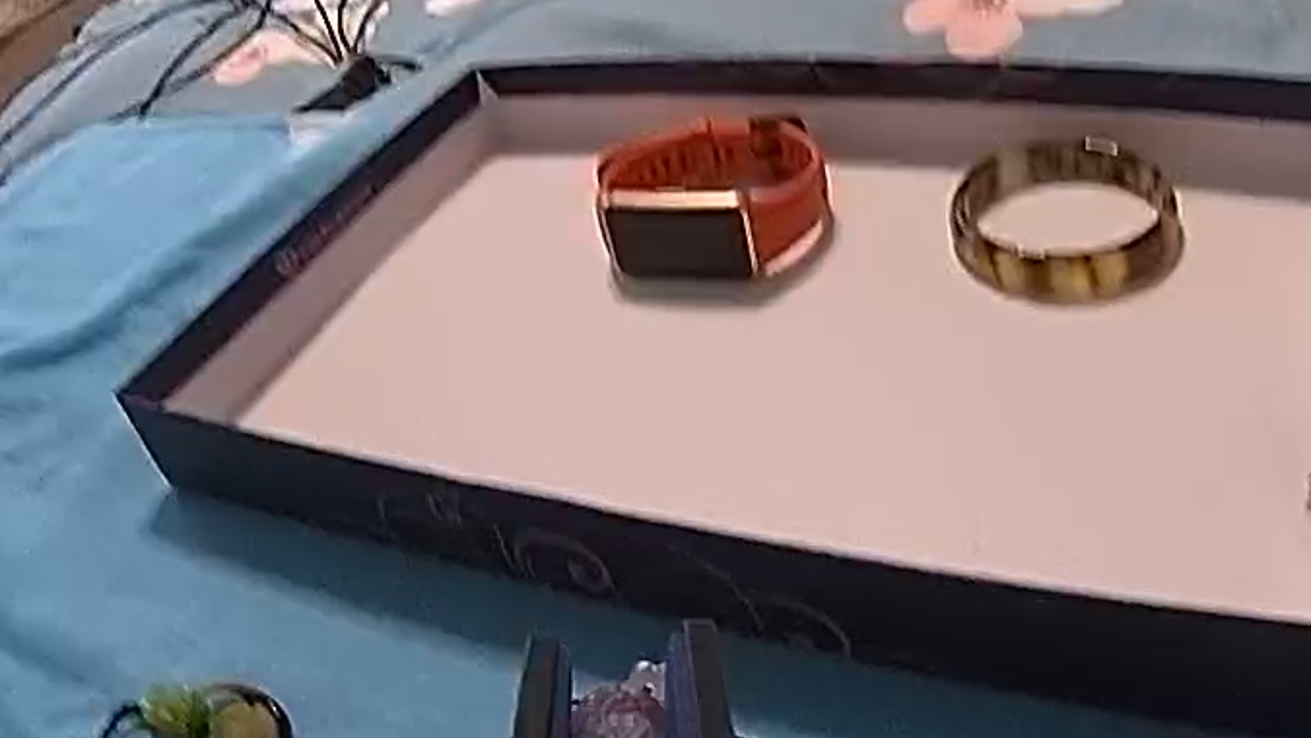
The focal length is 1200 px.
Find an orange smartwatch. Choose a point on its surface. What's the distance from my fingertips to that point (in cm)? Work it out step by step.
Where the fingertips would meet: at (618, 707), depth: about 12.9 cm
Orange smartwatch: at (725, 202), depth: about 30.8 cm
Ahead = object depth - fingertip depth = 30.8 - 12.9 = 17.9 cm
Right of the fingertips: about 2.9 cm
Down from the fingertips: about -8.2 cm
Total distance = sqrt(ahead^2 + right^2 + down^2) = sqrt(17.9^2 + 2.9^2 + (-8.2)^2) = 19.9 cm
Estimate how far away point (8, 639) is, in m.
0.28
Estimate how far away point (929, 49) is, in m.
0.53
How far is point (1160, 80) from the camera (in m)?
0.30
